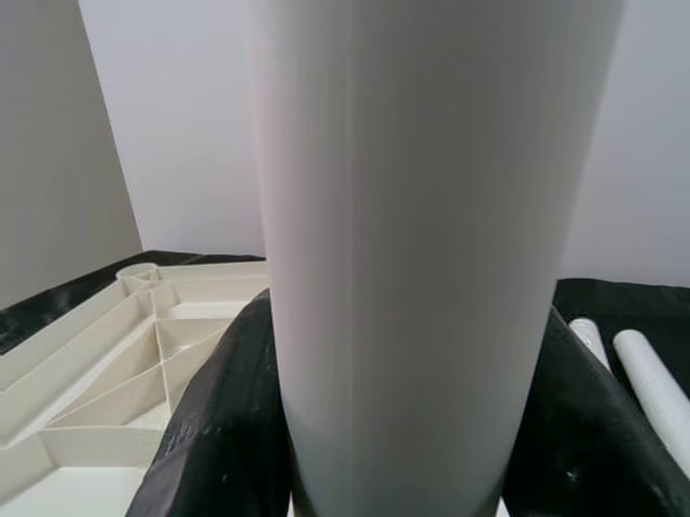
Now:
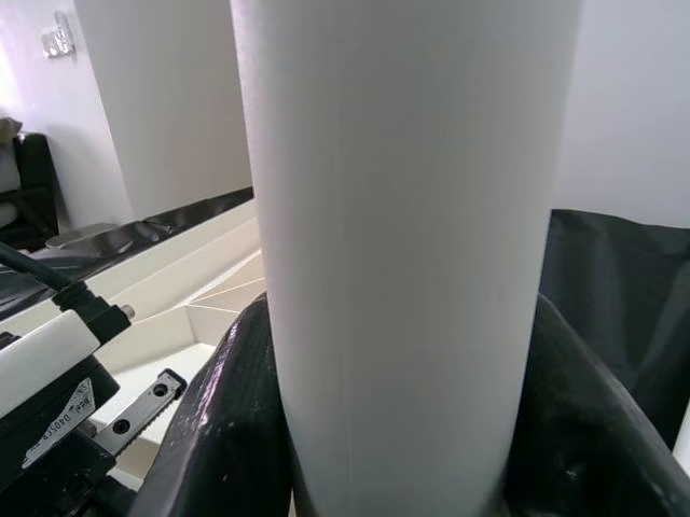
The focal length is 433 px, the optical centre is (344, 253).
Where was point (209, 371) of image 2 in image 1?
on the gripper
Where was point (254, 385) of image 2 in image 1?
on the gripper
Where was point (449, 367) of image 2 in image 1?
out of view
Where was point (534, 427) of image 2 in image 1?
on the gripper
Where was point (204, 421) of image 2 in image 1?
on the gripper
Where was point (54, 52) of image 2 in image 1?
out of view
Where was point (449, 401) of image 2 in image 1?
out of view
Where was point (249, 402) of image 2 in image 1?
on the gripper
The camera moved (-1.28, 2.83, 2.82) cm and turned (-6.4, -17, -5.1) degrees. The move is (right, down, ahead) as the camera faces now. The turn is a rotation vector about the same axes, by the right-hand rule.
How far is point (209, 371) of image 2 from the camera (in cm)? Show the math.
Same point in image 1: it moves with the camera, so can't triangulate
Depth ≈ 6.2 cm
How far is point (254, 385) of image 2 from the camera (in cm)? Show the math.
Same point in image 1: it moves with the camera, so can't triangulate
Depth ≈ 5.9 cm
